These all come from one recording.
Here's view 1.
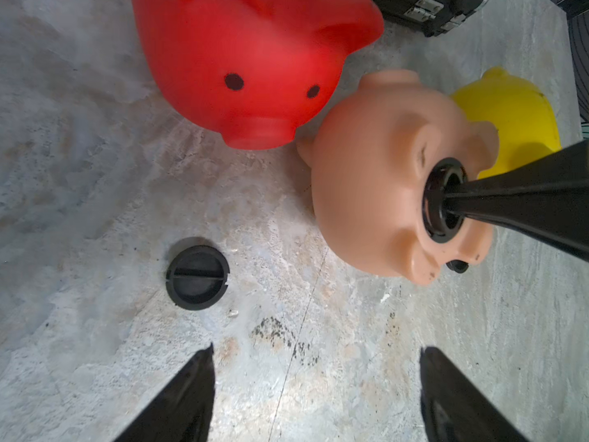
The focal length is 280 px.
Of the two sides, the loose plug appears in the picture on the left.
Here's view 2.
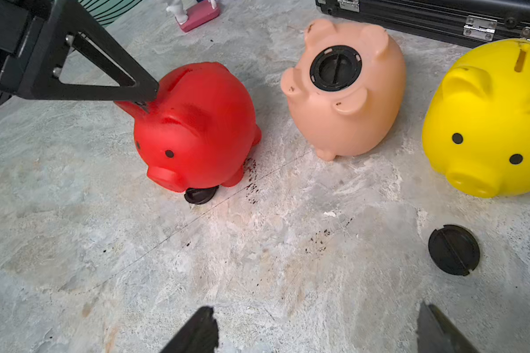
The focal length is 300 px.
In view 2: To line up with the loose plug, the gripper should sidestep right.
